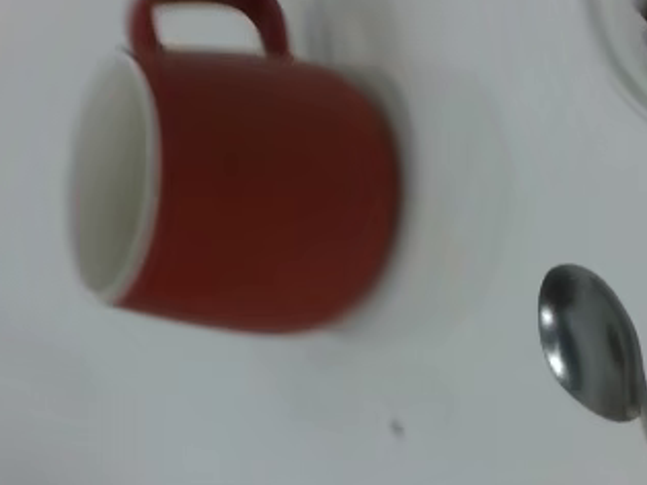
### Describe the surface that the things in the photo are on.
They are on a plain, smooth white surface.

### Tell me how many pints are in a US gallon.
There are 8 US pints in a US gallon.

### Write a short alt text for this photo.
Red mug and metal spoon on a white surface

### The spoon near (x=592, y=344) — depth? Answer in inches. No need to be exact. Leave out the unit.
8

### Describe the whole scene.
A red mug with a pale interior and a handle takes up much of the left side of a white surface. The shiny metal bowl of a spoon is at the right edge, and part of a round, pale object shows in the top right corner. The picture is somewhat blurry, especially around the mug.

